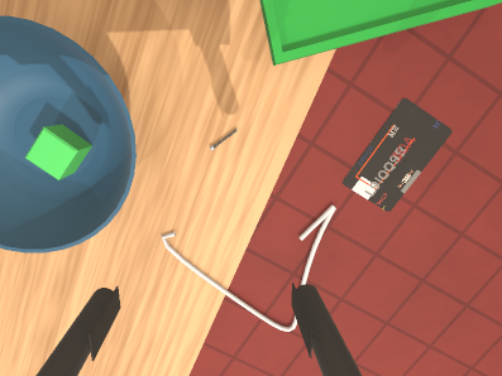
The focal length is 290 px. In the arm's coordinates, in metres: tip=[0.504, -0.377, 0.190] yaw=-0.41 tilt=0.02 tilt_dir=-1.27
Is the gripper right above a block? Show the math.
Block: pixel (58, 150)
Where the gripper would land: (211, 204)
Offset right in the image ≈ -0.108 m
Offset up in the image ≈ 0.056 m
Image right, in the arm's axes = (cos(yaw), sin(yaw)) = (cos(-0.41), sin(-0.41)) = (0.917, -0.399)
Image up, in the arm's axes = (-sin(yaw), cos(yaw)) = (0.399, 0.917)
Move = offset right * image right + offset up * image up = -0.108 * (0.917, -0.399) + 0.056 * (0.399, 0.917) = (-0.077, 0.094) m
Target = tip + move = (0.504, -0.377) + (-0.077, 0.094) = (0.427, -0.283) m
Distance to move = sqrt((-0.077)^2 + 0.094^2) = 0.122 m
Lined up (within 0.02 m)? 0.122 >= 0.02, so no
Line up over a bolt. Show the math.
Bolt: pixel (221, 140)
Where the gripper would land: (211, 204)
Offset right in the image ≈ 0.011 m
Offset up in the image ≈ 0.057 m
Image right, in the arm's axes = (cos(yaw), sin(yaw)) = (cos(-0.41), sin(-0.41)) = (0.917, -0.399)
Image up, in the arm's axes = (-sin(yaw), cos(yaw)) = (0.399, 0.917)
Move = offset right * image right + offset up * image up = 0.011 * (0.917, -0.399) + 0.057 * (0.399, 0.917) = (0.033, 0.048) m
Target = tip + move = (0.504, -0.377) + (0.033, 0.048) = (0.537, -0.329) m
Distance to move = sqrt(0.033^2 + 0.048^2) = 0.058 m
Already lined up (within 0.02 m)? 0.058 >= 0.02, so no
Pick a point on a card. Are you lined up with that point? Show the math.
Card: pixel (397, 155)
Where the gripper would land: (211, 204)
Offset right in the image ≈ 0.162 m
Offset up in the image ≈ 0.039 m
Image right, in the arm's axes = (cos(yaw), sin(yaw)) = (cos(-0.41), sin(-0.41)) = (0.917, -0.399)
Image up, in the arm's axes = (-sin(yaw), cos(yaw)) = (0.399, 0.917)
Move = offset right * image right + offset up * image up = 0.162 * (0.917, -0.399) + 0.039 * (0.399, 0.917) = (0.164, -0.029) m
Target = tip + move = (0.504, -0.377) + (0.164, -0.029) = (0.668, -0.406) m
Distance to move = sqrt(0.164^2 + (-0.029)^2) = 0.167 m
Lined up (within 0.02 m)? 0.167 >= 0.02, so no
